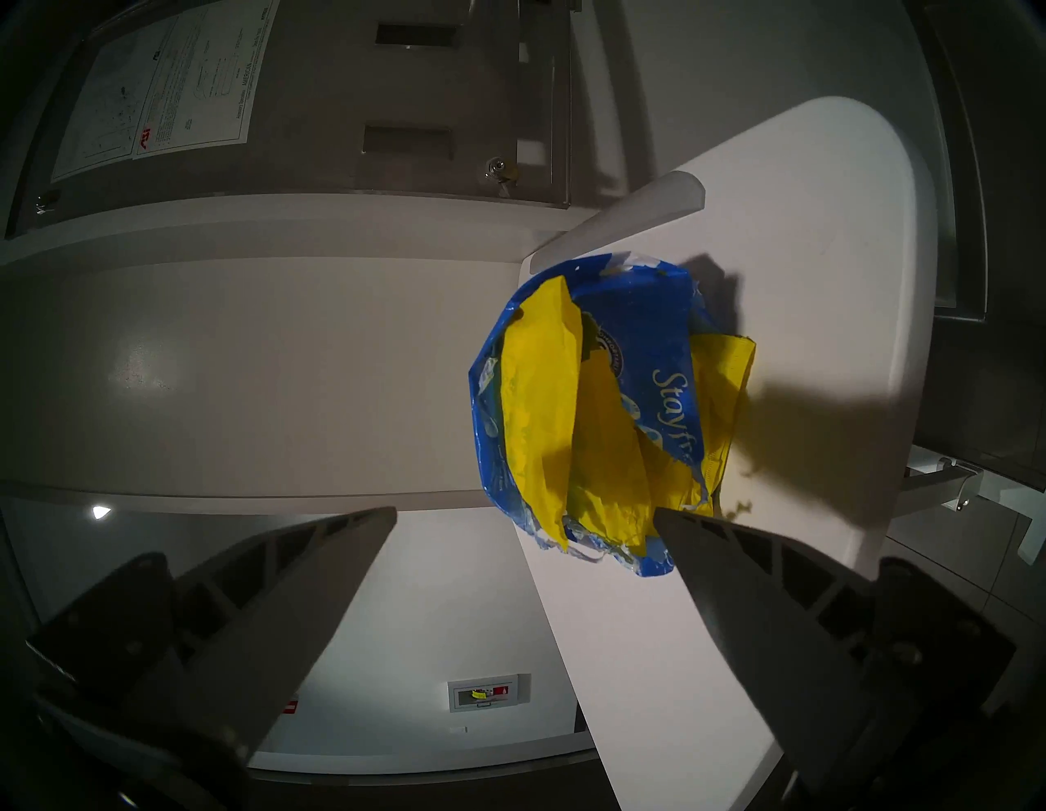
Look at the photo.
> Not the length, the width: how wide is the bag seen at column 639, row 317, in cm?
12.7 cm
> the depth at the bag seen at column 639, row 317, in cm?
17.6 cm
